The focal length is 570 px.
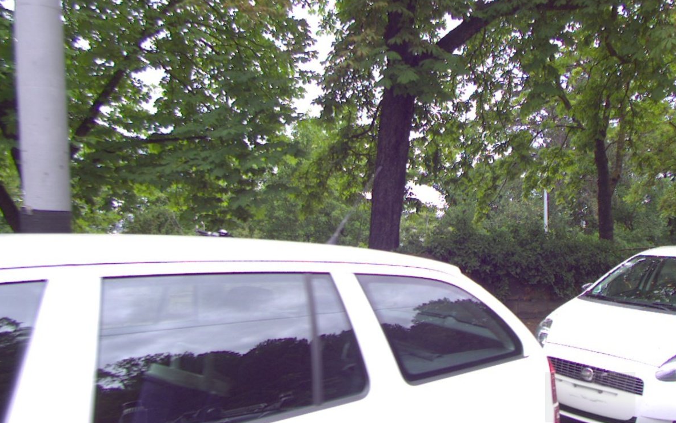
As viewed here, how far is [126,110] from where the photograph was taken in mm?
11551

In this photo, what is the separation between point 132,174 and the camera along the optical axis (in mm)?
8335

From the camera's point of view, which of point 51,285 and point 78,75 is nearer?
point 51,285

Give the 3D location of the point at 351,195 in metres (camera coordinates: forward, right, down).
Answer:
(12.85, 0.32, -0.34)

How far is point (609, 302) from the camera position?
4537mm

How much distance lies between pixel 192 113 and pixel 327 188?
4.22 metres

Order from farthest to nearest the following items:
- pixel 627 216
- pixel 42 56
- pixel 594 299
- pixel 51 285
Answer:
pixel 627 216 > pixel 594 299 > pixel 42 56 > pixel 51 285

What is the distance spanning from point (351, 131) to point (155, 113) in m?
3.58

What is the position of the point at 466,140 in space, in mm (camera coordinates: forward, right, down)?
(11096, 2550, -1337)

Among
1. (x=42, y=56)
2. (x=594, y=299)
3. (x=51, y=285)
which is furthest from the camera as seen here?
(x=594, y=299)

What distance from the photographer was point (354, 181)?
42.1 feet

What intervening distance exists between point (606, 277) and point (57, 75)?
15.3ft

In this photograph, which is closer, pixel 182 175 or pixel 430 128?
pixel 182 175

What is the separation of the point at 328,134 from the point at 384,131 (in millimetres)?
3320

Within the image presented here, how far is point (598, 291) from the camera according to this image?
4.85 meters

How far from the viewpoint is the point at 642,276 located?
15.8 feet

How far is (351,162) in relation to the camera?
41.5 feet

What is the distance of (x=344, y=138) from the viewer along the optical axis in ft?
36.8

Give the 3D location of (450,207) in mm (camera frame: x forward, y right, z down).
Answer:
(37380, 7502, -244)

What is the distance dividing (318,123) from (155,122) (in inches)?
104

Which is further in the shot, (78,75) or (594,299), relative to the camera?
(594,299)

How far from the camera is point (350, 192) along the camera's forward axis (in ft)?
42.8

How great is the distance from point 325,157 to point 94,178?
4.38m
